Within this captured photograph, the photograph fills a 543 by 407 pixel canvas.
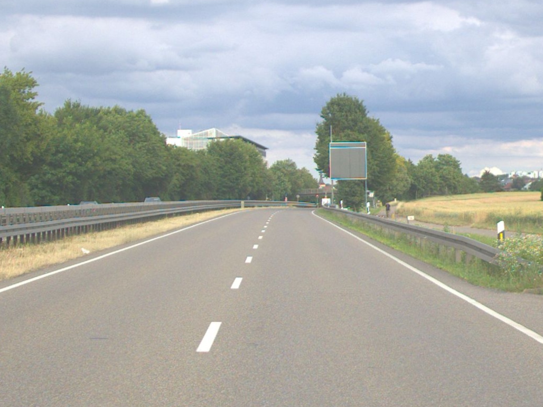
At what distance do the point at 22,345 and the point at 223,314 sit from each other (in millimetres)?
5072

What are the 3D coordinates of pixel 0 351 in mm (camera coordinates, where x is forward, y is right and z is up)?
(17403, -2587, -1414)

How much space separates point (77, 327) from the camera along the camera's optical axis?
2076 centimetres

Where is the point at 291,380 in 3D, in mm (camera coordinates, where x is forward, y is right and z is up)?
(15095, 164, -1471)

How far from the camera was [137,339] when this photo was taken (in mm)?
19263

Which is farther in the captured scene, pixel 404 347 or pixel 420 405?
pixel 404 347

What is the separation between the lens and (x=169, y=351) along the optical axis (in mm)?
17714

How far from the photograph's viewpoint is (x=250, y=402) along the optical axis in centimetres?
1356

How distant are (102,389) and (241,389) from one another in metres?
1.11

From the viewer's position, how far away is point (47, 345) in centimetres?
1830

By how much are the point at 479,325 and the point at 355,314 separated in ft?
7.86

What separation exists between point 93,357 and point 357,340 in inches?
132

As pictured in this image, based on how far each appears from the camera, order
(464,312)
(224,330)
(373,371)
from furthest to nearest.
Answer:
1. (464,312)
2. (224,330)
3. (373,371)

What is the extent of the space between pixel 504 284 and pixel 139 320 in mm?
10207

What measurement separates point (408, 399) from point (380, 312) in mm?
10209

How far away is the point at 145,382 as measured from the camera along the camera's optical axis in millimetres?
14866

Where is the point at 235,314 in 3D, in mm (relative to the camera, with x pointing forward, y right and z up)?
(23181, -461, -1411)

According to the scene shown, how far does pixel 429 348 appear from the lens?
18.3 m

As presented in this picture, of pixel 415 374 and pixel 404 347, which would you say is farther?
pixel 404 347

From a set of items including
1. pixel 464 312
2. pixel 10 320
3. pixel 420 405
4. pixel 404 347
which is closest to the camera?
pixel 420 405

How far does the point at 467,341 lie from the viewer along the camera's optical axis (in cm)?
1908

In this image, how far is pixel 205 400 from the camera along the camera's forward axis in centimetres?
1363

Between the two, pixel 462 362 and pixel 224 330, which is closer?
pixel 462 362
